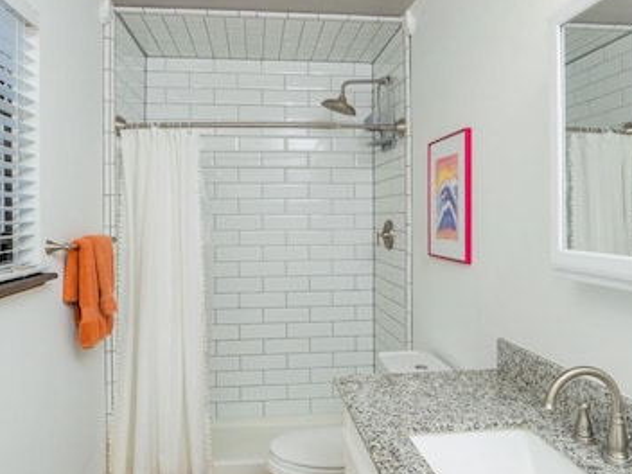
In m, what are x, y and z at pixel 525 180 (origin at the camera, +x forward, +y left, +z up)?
(1.46, -0.60, 0.17)

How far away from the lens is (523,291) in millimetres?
1498

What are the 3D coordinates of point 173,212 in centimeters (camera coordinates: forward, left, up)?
(237, 67, 12)

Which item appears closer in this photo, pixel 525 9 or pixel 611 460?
pixel 611 460

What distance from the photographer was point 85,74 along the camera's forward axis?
209 cm

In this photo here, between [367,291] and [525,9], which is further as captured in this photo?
[367,291]

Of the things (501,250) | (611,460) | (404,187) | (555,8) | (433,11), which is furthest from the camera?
(404,187)

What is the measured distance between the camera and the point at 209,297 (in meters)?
2.89

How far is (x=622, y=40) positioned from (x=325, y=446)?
5.72 feet

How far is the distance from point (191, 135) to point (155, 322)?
0.89 meters

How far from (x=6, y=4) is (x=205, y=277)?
1.48m

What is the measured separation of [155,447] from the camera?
2.40m

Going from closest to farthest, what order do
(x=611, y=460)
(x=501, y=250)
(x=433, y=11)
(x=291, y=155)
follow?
(x=611, y=460), (x=501, y=250), (x=433, y=11), (x=291, y=155)

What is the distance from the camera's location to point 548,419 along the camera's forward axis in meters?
1.26

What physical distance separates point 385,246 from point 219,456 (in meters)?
1.45

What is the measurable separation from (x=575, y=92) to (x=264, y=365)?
252 cm

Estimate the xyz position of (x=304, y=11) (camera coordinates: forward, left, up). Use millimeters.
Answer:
(2458, 59, 1125)

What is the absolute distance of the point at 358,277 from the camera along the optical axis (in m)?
3.26

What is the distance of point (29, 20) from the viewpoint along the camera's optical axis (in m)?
1.56

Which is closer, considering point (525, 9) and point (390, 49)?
point (525, 9)

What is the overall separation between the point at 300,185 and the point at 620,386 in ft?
7.52

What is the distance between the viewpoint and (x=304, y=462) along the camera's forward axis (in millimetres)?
1968

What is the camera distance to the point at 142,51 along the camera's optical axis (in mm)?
2930
